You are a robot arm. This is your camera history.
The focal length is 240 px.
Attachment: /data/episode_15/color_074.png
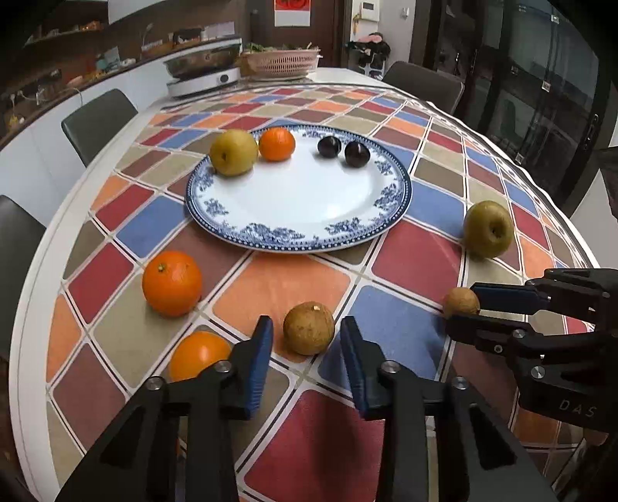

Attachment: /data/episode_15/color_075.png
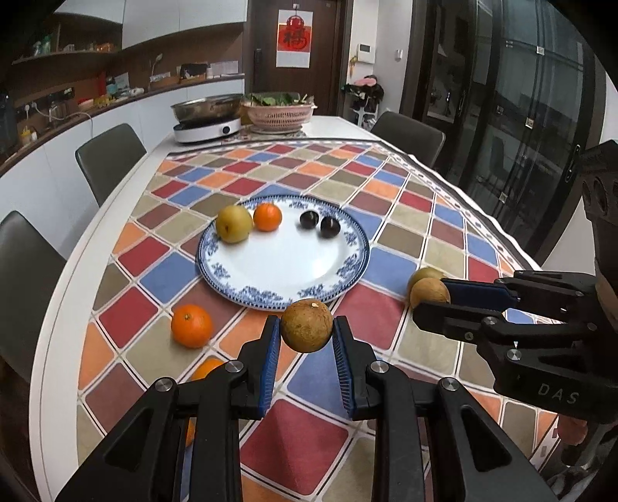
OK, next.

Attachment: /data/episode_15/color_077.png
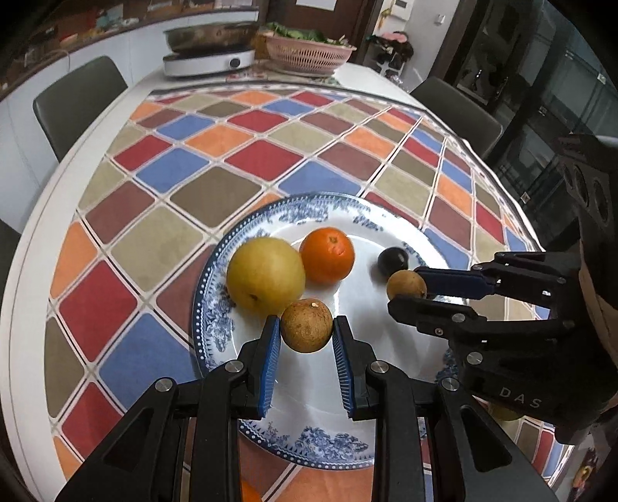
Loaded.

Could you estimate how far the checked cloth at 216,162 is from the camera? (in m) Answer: 0.23 m.
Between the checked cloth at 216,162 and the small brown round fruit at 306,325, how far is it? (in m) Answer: 0.21 m.
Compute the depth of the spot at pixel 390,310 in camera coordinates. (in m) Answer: 0.14 m.
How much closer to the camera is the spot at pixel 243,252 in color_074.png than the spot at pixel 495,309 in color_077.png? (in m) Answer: 0.03 m.
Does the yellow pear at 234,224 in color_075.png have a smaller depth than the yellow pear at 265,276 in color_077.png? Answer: No.
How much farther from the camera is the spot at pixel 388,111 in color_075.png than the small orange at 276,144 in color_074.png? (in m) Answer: 0.60 m.
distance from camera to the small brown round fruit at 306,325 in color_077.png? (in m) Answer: 0.10 m.
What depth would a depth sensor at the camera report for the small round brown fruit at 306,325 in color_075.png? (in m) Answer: 0.11 m.
